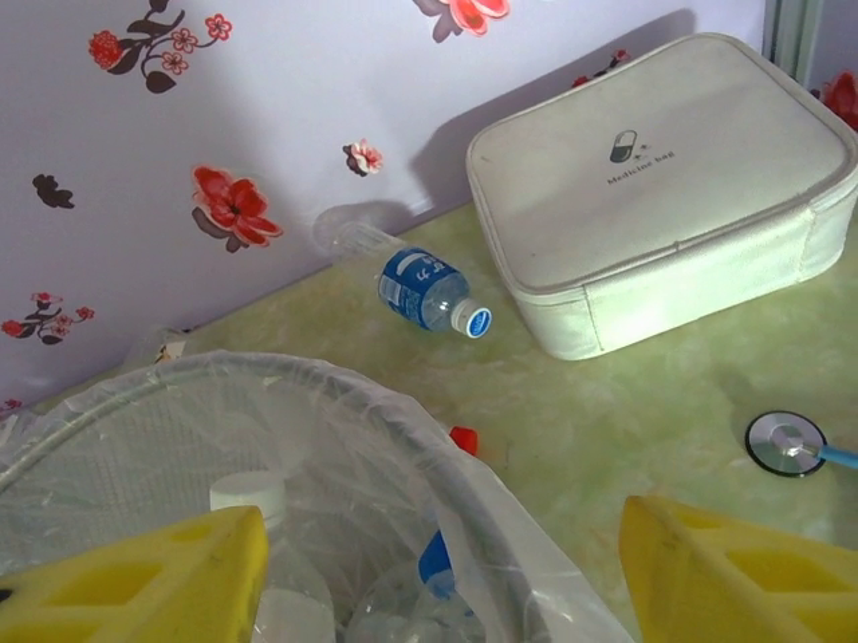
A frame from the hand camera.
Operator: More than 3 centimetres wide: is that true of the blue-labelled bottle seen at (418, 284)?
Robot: Yes.
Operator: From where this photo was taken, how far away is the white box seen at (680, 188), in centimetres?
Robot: Approx. 37.8 centimetres.
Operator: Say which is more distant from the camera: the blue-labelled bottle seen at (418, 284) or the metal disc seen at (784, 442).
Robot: The blue-labelled bottle.
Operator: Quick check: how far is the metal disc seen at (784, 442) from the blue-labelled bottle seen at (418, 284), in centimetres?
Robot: Approx. 30.1 centimetres.
